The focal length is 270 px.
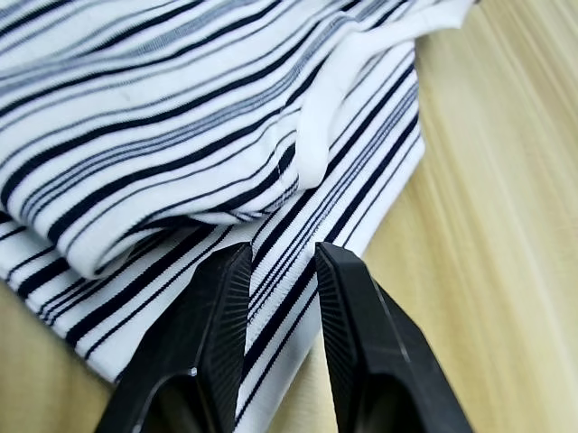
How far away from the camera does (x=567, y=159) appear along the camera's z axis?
173mm

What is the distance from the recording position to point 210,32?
11.8cm

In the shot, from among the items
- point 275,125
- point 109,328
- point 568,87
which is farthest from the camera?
point 568,87

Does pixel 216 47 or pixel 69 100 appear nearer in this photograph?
pixel 69 100

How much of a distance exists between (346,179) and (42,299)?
113mm

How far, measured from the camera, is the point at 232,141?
0.342ft

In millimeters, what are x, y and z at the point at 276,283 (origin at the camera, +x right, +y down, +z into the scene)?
(-5, 19, 101)

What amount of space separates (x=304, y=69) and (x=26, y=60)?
103 millimetres

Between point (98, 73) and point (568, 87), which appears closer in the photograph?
point (98, 73)

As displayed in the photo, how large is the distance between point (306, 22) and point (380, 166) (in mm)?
82

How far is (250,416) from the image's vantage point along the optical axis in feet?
0.278

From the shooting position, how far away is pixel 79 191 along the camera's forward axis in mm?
82

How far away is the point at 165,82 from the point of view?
0.341 ft

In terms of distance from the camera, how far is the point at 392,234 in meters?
0.125

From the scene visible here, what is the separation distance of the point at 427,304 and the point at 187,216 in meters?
0.104

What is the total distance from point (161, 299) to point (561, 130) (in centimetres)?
26.1

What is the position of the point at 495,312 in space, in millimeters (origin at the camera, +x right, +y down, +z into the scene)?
(92, 36, 123)

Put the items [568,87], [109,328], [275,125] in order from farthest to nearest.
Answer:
1. [568,87]
2. [275,125]
3. [109,328]

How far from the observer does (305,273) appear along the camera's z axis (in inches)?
4.17

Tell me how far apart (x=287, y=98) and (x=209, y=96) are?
3.2 centimetres

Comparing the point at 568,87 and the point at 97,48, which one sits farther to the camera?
the point at 568,87

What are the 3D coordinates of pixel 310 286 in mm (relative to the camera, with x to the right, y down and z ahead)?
(8, 21, 105)

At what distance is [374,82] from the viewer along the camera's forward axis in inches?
5.37
